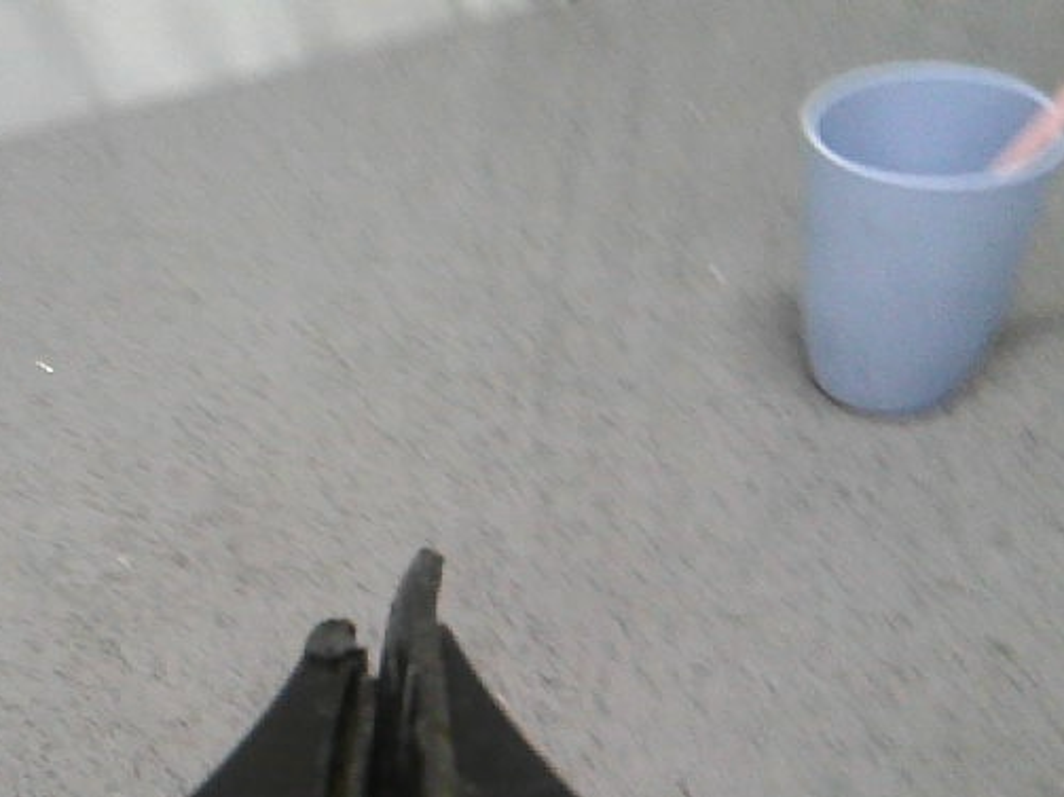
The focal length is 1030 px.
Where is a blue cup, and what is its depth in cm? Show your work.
Position in the image: (914, 231)
Endpoints: (934, 64), (934, 404)
Size in the image = 404 - 64 = 340 px
Physical size ≈ 12.0 cm
Depth = focal length · physical size / size in the image = 1030 · 12.0 / 340 = 36.4 cm
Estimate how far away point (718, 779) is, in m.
0.302
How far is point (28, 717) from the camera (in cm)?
35.6
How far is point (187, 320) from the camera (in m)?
0.523
